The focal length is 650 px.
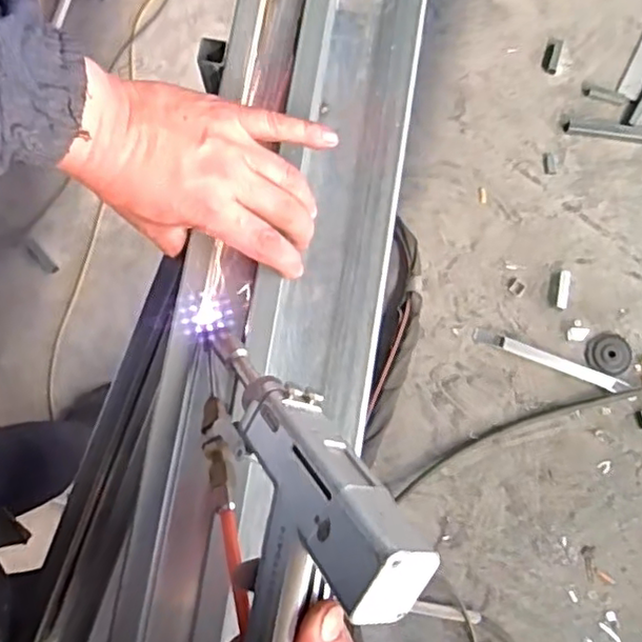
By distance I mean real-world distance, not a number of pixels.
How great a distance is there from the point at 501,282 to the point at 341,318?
3.095 feet

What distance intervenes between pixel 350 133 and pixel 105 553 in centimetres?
42.1

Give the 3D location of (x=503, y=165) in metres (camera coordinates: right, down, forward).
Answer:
(0.403, -0.342, 1.428)

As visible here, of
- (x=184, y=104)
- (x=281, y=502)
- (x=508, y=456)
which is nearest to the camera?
(x=281, y=502)

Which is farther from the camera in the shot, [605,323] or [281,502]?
[605,323]

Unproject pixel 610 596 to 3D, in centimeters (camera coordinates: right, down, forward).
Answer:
(57.5, 54.6, 124.6)

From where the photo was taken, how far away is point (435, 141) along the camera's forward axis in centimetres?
144.7

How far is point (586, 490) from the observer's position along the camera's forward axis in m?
1.284

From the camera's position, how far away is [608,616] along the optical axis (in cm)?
123.5

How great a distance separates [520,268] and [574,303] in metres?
0.135

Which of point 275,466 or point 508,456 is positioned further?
point 508,456

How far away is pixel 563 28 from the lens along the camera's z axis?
1490mm

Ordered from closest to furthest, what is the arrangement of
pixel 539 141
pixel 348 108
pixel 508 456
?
pixel 348 108, pixel 508 456, pixel 539 141

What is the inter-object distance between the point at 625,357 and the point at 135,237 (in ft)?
3.571

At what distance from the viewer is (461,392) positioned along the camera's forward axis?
52.62 inches

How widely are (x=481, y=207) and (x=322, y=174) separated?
930 mm

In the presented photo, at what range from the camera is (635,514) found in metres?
1.277

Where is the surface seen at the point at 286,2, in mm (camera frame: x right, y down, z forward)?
(-26, -246, 513)

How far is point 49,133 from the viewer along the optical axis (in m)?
0.366

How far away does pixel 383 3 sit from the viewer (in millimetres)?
593

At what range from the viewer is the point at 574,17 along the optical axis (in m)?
1.493

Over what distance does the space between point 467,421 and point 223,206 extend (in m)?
1.014

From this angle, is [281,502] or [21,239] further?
[21,239]
